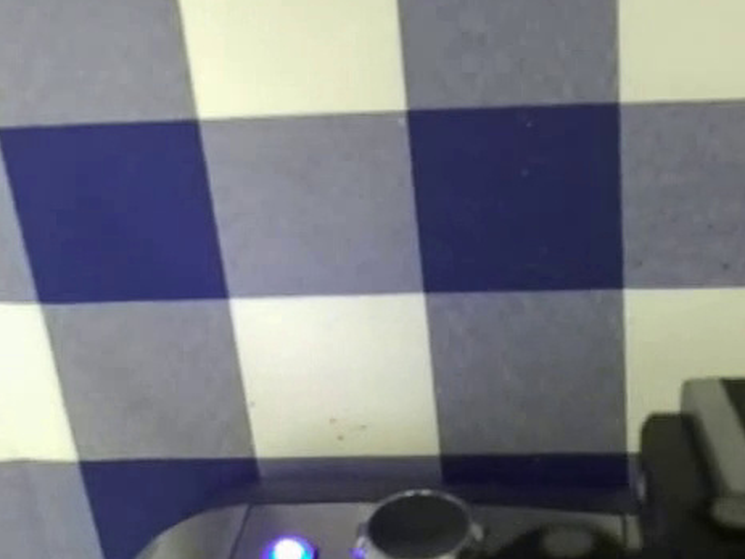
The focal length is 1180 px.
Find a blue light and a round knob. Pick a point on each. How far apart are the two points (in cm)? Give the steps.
Blue light: pixel (288, 556), depth ≈ 23.6 cm
Round knob: pixel (423, 535), depth ≈ 22.0 cm
Offset across the image ≈ 2.9 cm
Depth offset = 23.6 − 22.0 = 1.6 cm
Total distance = √(offset across the image² + depth offset²) = √(2.9² + 1.6²) = 3.3 cm
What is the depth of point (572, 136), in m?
0.23
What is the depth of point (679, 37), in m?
0.23
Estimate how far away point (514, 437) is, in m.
0.27
